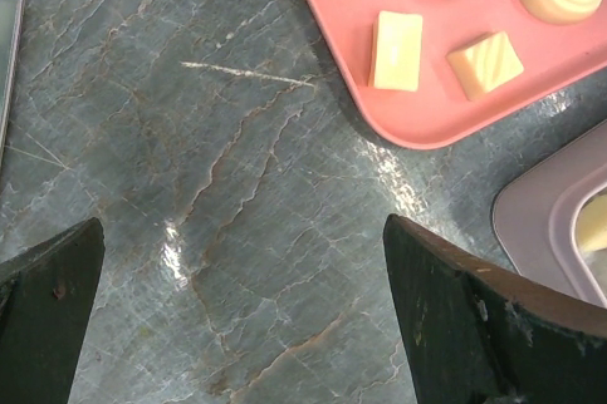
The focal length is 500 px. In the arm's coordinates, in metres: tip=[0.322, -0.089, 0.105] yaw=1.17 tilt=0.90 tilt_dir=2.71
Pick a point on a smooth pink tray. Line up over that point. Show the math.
Smooth pink tray: pixel (432, 117)
Going straight down, the gripper lands at: (238, 210)
Gap right in the picture ≈ 0.097 m
Gap up in the picture ≈ 0.045 m
Picture right, in the arm's axes = (cos(yaw), sin(yaw)) = (cos(1.17), sin(1.17)) = (0.390, 0.921)
Picture up, in the arm's axes = (-sin(yaw), cos(yaw)) = (-0.921, 0.390)
Move = gap right * picture right + gap up * picture up = 0.097 * (0.390, 0.921) + 0.045 * (-0.921, 0.390) = (-0.004, 0.107) m
Target = tip + move = (0.322, -0.089) + (-0.004, 0.107) = (0.318, 0.018) m
Distance to move = sqrt((-0.004)^2 + 0.107^2) = 0.107 m
Lined up to begin with (within 0.02 m)? 0.107 >= 0.02, so no
